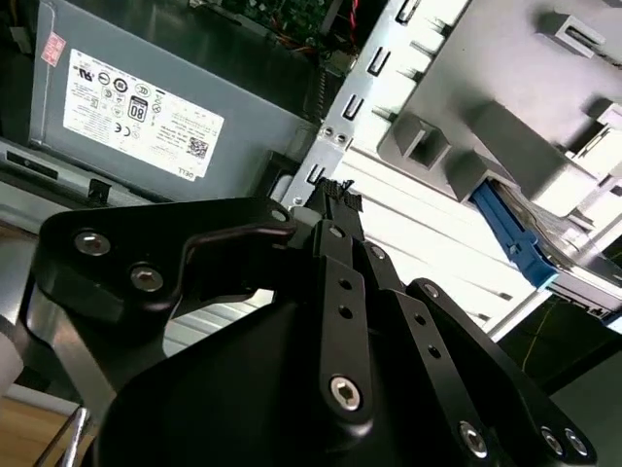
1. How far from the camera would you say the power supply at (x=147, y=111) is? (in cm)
19.4 centimetres
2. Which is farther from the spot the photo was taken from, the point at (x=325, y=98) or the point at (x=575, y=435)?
the point at (x=325, y=98)
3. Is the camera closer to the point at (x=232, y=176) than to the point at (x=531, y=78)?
yes
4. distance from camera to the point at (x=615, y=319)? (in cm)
25.5 centimetres
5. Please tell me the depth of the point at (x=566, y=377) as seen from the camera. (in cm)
165.9 centimetres
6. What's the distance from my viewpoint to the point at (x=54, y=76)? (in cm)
18.7 centimetres
